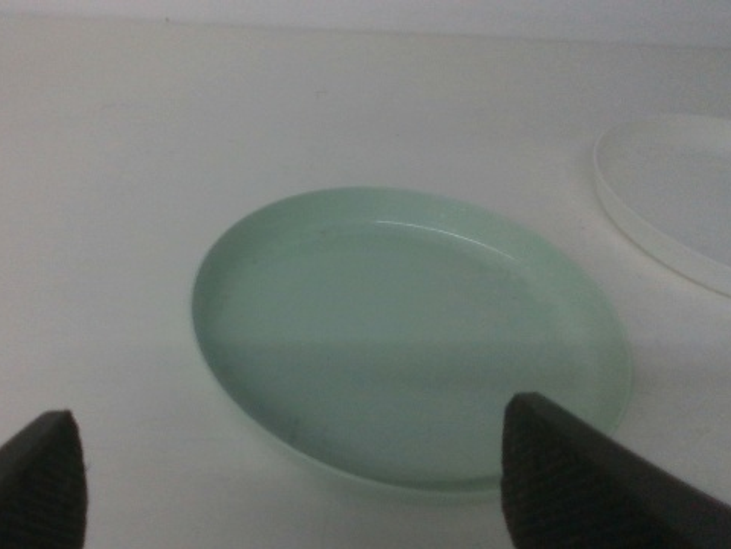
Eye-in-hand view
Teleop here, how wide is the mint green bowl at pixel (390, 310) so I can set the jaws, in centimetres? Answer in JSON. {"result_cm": 18.1}
